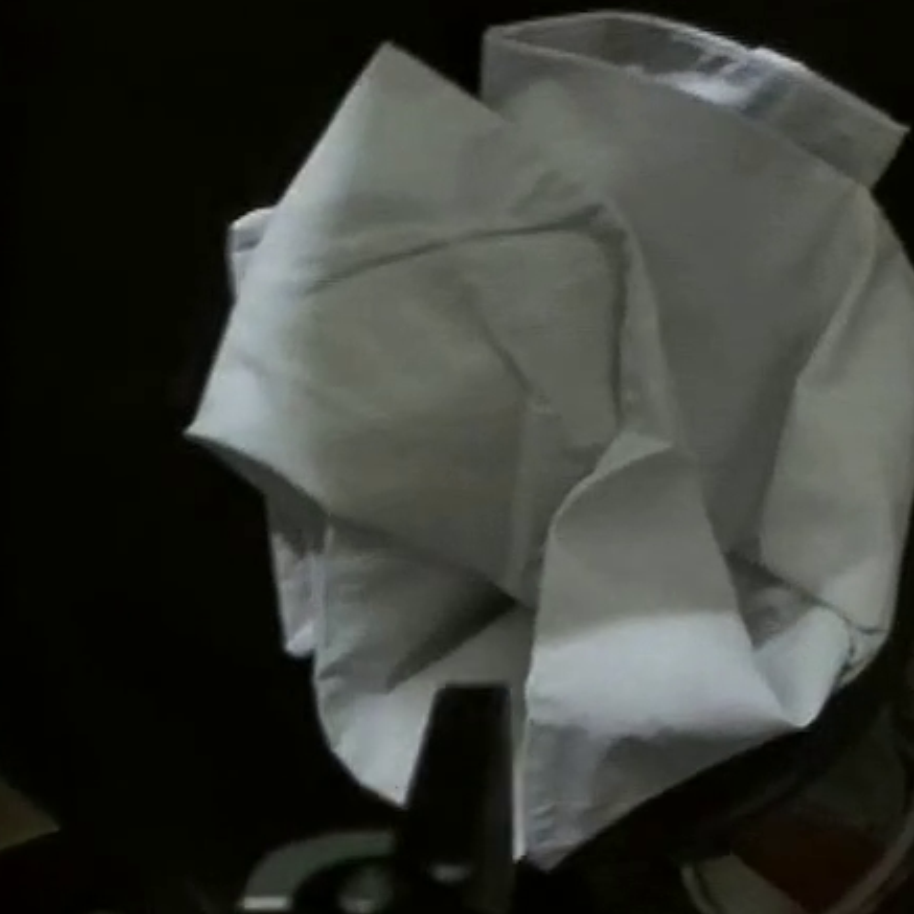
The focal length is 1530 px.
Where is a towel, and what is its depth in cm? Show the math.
Location: (569, 408)
Edge pixels: (216, 358), (909, 506)
Apparent size = sqrt((909 - 216)**2 + (506 - 358)**2) = 709 px
True size ~ 22.6 cm
Distance = focal length * true size / apparent size = 1530 * 22.6 / 709 = 48.8 cm
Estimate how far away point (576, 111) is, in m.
0.465
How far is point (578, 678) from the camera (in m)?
0.456
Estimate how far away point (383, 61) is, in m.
0.464
